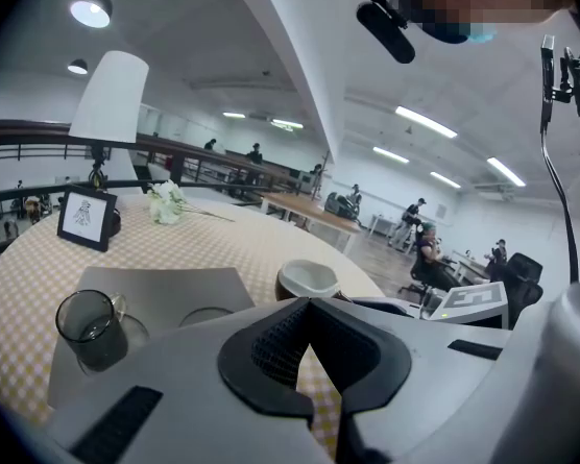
**Question:** Tell me the distance from the viewpoint to point 183,251. Give it in m. A rough figure will do.
**Answer:** 0.3 m

**Question:** Tell me the distance from the viewpoint to point 329,189. Give it in m. A rough figure will do.
**Answer:** 5.5 m

**Question:** Tell me the distance from the viewpoint to point 180,243. Give it in m. A rough figure will do.
**Answer:** 0.3 m

**Question:** Tell me the distance from the viewpoint to point 450,165. Give it in m. A rough figure will do.
**Answer:** 3.4 m

**Question:** Tell me the distance from the viewpoint to point 421,151. Give it in m. A rough figure will do.
**Answer:** 3.6 m

**Question:** Tell me the distance from the viewpoint to point 289,153. Give it in m. A rough figure will do.
**Answer:** 5.0 m

**Question:** Distance, point 165,295 to point 289,153, in m? A rough figure will do.
**Answer:** 5.5 m

